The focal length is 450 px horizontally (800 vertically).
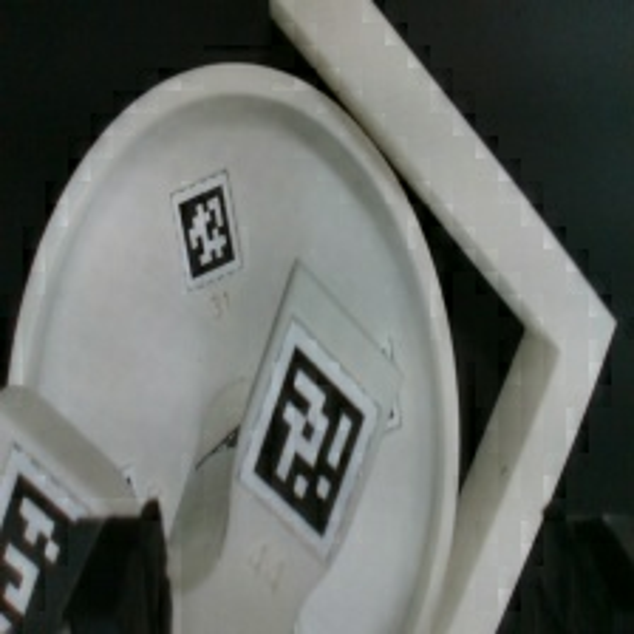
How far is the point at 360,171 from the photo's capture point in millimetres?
194

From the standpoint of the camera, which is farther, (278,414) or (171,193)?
(171,193)

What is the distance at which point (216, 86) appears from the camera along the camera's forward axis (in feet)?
0.61

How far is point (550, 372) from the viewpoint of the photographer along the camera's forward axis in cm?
20.0

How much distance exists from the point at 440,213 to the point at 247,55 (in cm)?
9.4

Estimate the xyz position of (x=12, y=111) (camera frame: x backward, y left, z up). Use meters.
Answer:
(-0.194, 0.134, 0.049)

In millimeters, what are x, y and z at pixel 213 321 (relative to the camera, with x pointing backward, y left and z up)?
(-205, 49, -2)

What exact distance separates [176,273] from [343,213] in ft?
0.25

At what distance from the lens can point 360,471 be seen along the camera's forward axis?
0.11 m

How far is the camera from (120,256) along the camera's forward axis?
197 millimetres

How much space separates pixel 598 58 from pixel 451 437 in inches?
4.96

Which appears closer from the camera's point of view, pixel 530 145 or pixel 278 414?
pixel 278 414

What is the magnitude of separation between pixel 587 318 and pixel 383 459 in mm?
97

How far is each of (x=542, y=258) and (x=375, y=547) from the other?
0.11m

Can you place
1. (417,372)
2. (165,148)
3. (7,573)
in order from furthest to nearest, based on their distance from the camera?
(417,372), (165,148), (7,573)

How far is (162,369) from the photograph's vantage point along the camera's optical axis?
20.4 cm

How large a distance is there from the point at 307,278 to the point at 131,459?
142mm

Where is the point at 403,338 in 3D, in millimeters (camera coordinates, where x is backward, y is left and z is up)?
(-213, -39, -7)

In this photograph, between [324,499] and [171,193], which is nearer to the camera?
[324,499]

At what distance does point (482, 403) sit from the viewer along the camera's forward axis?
226mm

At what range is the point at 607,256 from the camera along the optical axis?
22.6cm

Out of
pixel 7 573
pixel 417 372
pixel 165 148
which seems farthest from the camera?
pixel 417 372

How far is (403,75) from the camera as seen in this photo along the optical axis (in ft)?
0.59
